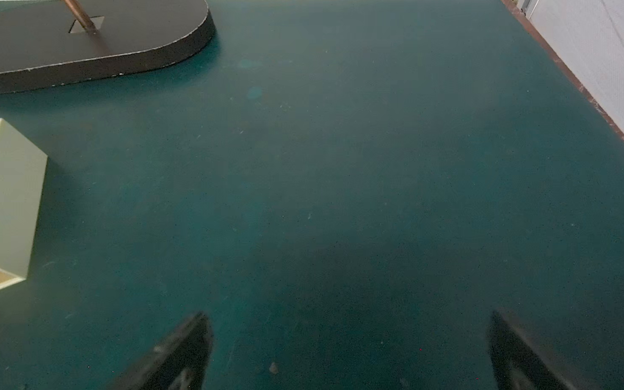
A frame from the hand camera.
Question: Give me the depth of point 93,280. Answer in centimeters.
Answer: About 18.3 cm.

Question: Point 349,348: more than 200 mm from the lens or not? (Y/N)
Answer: N

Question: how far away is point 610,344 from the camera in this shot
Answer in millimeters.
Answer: Estimated at 149 mm.

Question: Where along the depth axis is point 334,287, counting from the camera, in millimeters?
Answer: 174 mm from the camera.

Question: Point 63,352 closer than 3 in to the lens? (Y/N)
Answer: N

